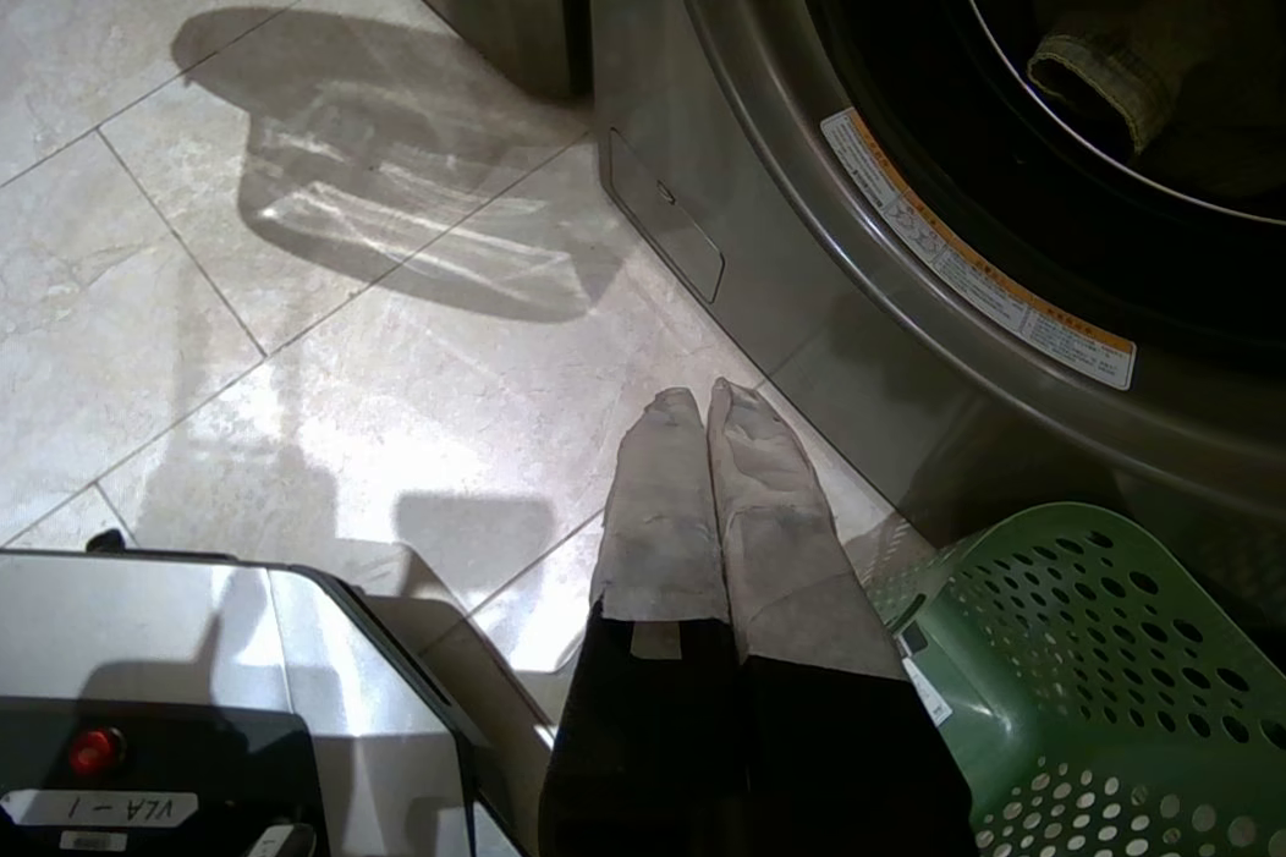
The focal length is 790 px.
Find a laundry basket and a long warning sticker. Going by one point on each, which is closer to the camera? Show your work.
Laundry basket: at (1114, 697), depth ≈ 60.7 cm
Long warning sticker: at (978, 268), depth ≈ 47.0 cm
Comparison: 47.0 < 60.7
Closer to the camera: long warning sticker
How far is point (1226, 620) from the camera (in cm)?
45.5
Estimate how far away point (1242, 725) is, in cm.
50.1
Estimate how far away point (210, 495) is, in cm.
76.7
